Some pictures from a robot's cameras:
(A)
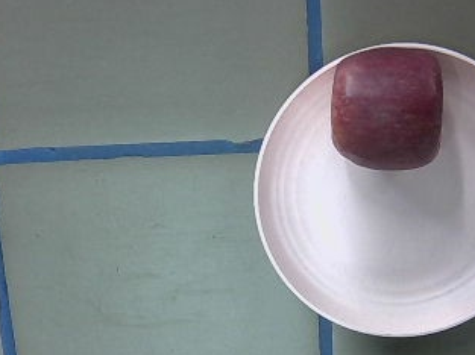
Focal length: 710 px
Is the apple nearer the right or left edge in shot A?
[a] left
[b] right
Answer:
b
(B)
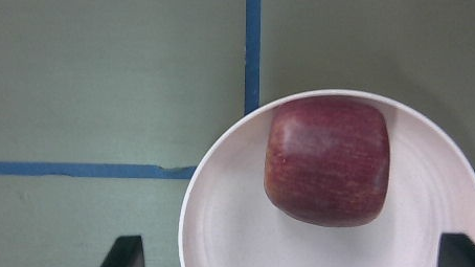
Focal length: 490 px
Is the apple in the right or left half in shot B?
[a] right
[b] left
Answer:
a
